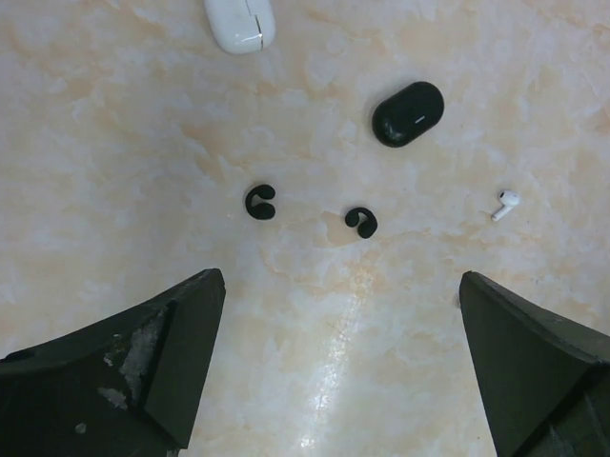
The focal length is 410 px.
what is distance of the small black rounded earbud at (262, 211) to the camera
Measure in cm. 30.9 cm
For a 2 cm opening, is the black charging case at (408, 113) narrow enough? nope
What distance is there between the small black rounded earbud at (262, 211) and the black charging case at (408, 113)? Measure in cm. 13.8 cm
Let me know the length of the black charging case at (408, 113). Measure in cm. 6.6 cm
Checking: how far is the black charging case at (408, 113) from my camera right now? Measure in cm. 32.7 cm
